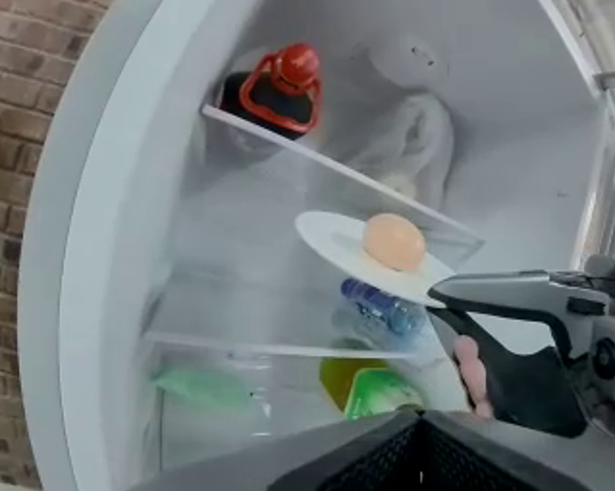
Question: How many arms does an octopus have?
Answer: Eight arms

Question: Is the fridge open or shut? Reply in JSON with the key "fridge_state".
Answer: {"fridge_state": "open"}

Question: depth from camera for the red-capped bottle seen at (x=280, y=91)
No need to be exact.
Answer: ~10 inches.

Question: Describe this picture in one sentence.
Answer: A gripper is by a white plate with an egg-like object on it, inside a white fridge that also holds bottles and plastic bags.

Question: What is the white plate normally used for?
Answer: It is normally used for holding or serving food.

